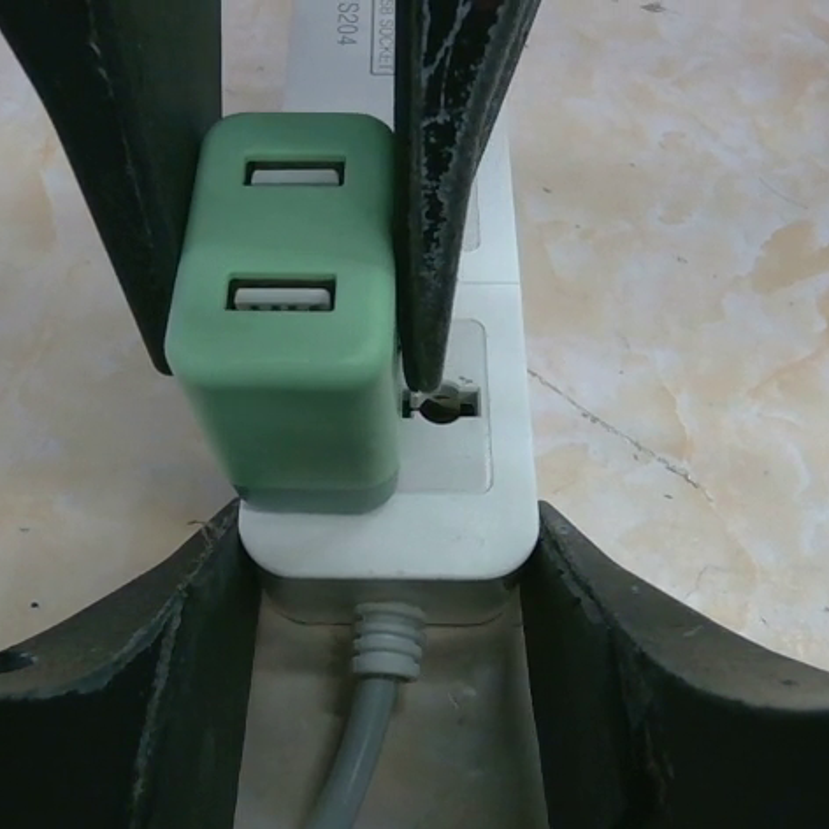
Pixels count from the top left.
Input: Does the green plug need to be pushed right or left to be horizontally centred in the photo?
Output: Right
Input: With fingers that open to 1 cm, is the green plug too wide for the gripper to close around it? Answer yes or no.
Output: Yes
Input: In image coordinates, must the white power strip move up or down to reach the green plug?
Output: Up
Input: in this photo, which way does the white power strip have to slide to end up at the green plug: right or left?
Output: Left
